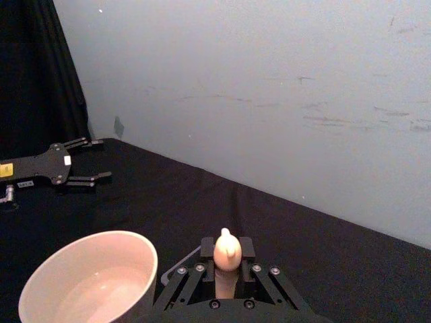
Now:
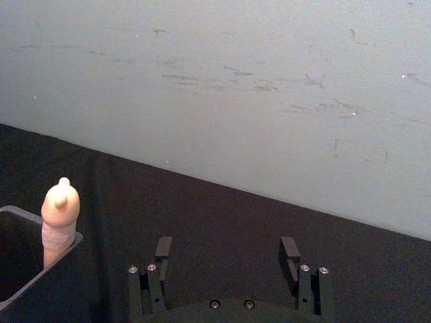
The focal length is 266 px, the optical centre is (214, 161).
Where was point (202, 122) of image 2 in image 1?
[344, 162]
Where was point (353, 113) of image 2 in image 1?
out of view
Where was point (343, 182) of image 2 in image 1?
out of view
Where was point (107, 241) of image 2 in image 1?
hidden
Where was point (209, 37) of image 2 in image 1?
[357, 80]
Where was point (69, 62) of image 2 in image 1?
[220, 108]
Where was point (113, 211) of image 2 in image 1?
[257, 243]
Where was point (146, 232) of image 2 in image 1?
[289, 268]
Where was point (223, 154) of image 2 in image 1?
[367, 195]
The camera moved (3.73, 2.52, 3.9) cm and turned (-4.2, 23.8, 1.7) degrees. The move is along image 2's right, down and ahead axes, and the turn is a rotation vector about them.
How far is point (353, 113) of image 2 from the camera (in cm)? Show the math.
Same point in image 1: out of view, so can't triangulate
Depth by eye ≈ 33.0 cm
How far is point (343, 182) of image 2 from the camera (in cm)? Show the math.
Same point in image 1: out of view, so can't triangulate
Depth by eye ≈ 37.3 cm
